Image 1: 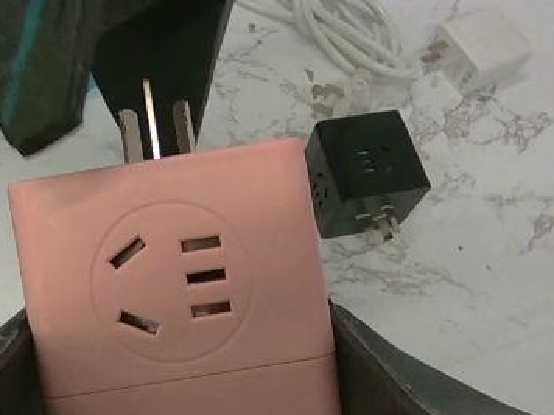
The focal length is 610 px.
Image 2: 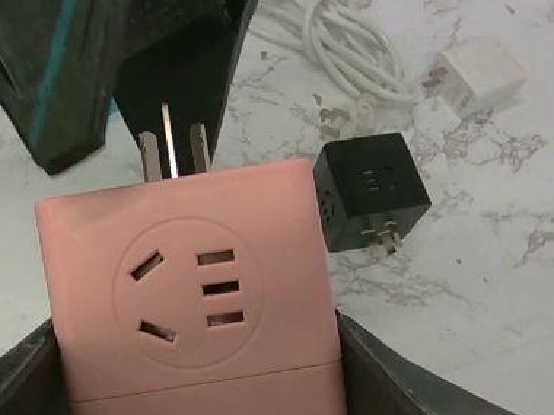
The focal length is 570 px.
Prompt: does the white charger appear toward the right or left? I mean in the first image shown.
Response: right

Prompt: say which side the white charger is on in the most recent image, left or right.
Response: right

